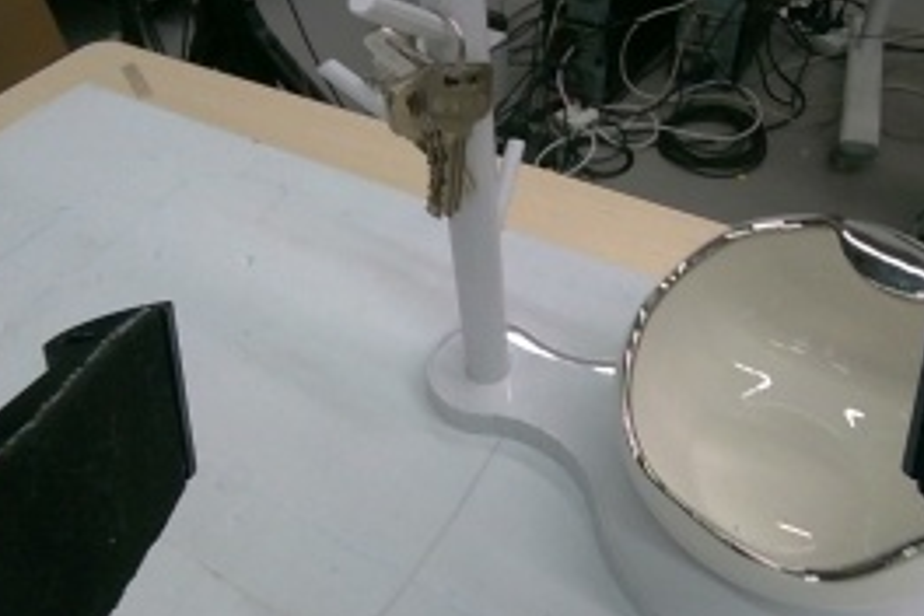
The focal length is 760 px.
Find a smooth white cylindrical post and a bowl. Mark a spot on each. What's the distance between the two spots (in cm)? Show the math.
Smooth white cylindrical post: at (484, 285), depth ≈ 31.5 cm
Bowl: at (771, 362), depth ≈ 31.0 cm
Difference across the image ≈ 12.1 cm
Depth difference = 31.5 - 31.0 = 0.5 cm
Straight-line distance = sqrt(difference across the image^2 + depth difference^2) = sqrt(12.1^2 + 0.5^2) = 12.1 cm
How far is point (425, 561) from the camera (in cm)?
31.2
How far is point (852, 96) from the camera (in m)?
1.54
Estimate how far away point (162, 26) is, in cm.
220.3
